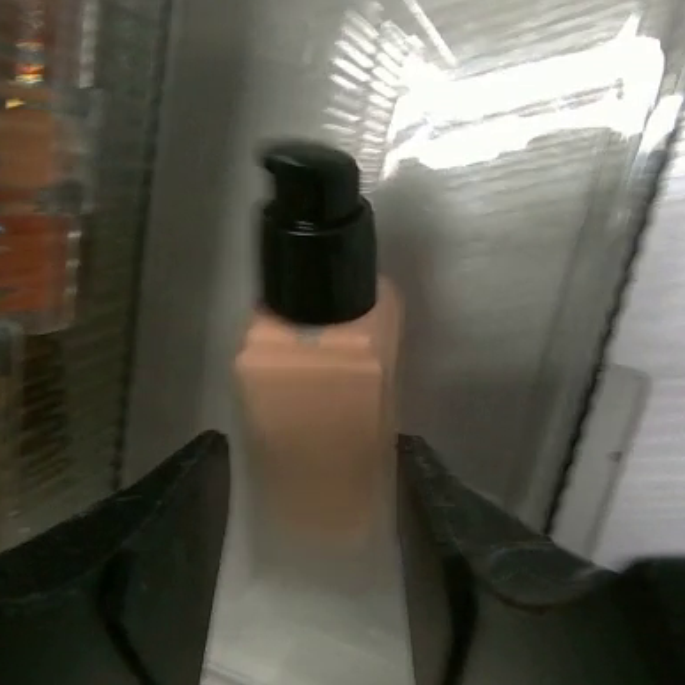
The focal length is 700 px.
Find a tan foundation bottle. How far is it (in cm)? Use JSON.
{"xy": [310, 418], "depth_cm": 14.1}
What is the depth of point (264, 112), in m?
0.19
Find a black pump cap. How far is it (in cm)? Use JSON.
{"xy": [314, 232], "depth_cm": 12.6}
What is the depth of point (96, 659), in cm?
6.7
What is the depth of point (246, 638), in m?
0.23
